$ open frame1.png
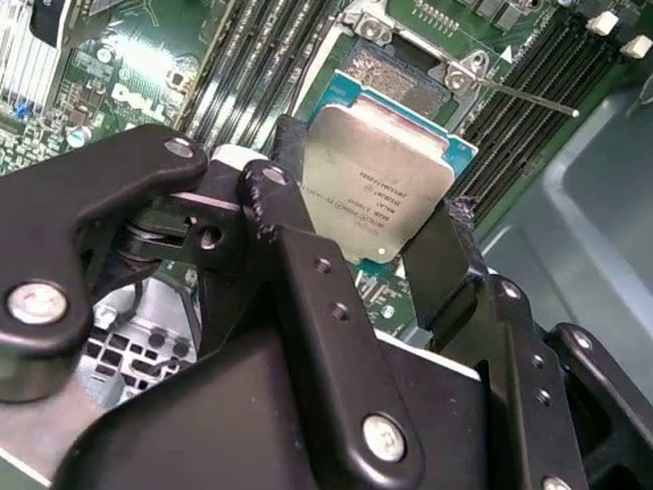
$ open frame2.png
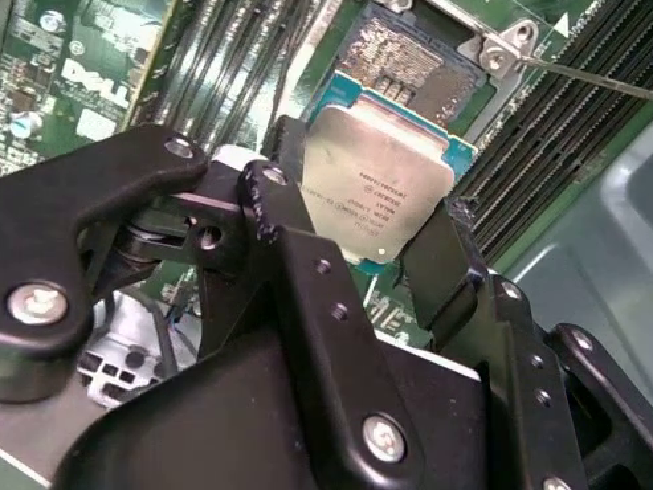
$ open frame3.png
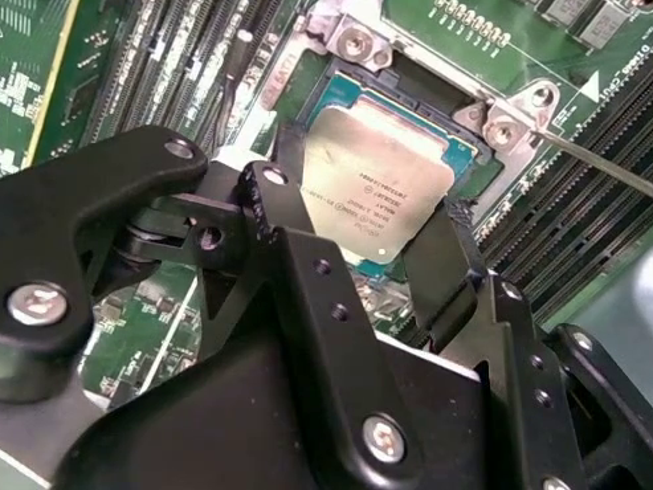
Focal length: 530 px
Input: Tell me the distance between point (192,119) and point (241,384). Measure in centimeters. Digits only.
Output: 9.7
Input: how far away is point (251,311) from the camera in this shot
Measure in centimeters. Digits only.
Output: 9.2
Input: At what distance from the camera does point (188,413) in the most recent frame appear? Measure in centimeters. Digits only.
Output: 6.1
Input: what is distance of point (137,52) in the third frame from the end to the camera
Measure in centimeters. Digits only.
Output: 23.3
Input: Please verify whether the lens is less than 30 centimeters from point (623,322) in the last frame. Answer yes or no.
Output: Yes
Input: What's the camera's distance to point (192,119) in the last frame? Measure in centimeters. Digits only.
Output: 14.5
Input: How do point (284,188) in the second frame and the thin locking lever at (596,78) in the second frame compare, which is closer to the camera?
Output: point (284,188) in the second frame
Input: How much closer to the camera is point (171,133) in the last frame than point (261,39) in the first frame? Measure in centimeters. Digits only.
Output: 12.1
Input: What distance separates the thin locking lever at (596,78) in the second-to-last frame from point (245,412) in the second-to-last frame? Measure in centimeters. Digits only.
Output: 13.2
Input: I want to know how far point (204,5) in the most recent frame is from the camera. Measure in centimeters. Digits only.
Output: 12.7
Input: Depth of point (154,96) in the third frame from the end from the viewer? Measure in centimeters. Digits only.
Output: 24.5
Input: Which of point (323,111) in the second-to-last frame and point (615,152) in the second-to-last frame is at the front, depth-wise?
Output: point (323,111) in the second-to-last frame
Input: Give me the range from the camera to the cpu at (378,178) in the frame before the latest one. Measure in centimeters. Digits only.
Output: 14.4
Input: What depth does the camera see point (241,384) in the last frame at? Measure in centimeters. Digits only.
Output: 6.8
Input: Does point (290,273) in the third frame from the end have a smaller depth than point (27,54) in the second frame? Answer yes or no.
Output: Yes
